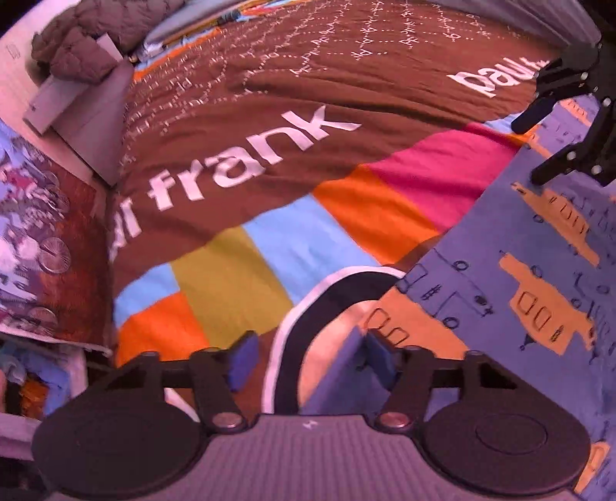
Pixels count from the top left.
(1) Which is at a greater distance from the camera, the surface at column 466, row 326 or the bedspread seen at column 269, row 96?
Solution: The bedspread seen at column 269, row 96
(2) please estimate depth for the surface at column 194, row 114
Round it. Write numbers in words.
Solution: Thirty-two centimetres
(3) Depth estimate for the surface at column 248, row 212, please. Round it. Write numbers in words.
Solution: Twenty-two centimetres
